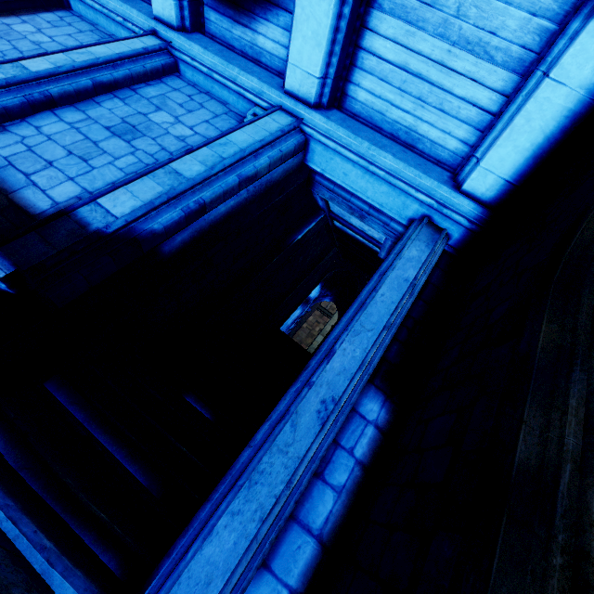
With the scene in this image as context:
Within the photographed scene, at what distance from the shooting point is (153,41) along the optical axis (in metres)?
5.49

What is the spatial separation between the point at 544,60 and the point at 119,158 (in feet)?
17.6

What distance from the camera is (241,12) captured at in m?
5.11

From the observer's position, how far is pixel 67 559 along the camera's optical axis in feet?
6.62

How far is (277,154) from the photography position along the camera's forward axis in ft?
15.2

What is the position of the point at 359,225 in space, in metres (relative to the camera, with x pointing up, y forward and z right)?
(1.77, 7.41, 1.56)

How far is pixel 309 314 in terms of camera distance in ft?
68.0

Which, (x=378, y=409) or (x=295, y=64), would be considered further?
(x=295, y=64)

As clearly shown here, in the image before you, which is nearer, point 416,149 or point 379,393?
point 379,393

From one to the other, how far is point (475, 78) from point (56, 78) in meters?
6.00

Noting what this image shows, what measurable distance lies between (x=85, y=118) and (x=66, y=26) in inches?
130

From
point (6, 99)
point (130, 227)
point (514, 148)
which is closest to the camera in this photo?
point (130, 227)

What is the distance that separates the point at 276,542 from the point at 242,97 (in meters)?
6.33

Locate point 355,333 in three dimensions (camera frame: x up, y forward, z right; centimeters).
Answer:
(-41, 336, 66)

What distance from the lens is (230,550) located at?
2188 millimetres

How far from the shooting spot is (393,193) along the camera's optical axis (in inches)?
189

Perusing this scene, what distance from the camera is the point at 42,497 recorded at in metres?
2.39

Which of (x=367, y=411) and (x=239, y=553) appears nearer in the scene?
(x=239, y=553)

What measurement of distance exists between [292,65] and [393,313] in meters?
4.17

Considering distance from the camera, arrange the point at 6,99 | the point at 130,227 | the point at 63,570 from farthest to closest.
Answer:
the point at 6,99 > the point at 130,227 > the point at 63,570

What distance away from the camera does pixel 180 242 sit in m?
3.84

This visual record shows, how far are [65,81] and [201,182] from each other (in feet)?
9.90

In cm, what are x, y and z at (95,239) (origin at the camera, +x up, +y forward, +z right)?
(58, 302, -205)
